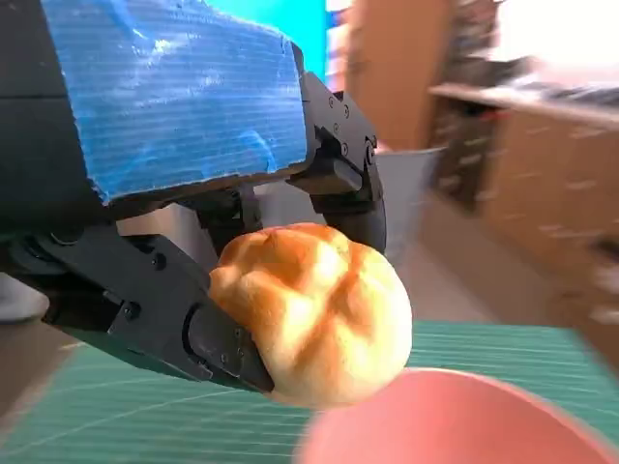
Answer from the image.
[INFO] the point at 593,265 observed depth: 1.63 m
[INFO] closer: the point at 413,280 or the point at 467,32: the point at 413,280
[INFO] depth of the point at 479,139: 2.54 m
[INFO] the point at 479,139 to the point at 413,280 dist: 1.29 m
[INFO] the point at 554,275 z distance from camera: 1.82 m
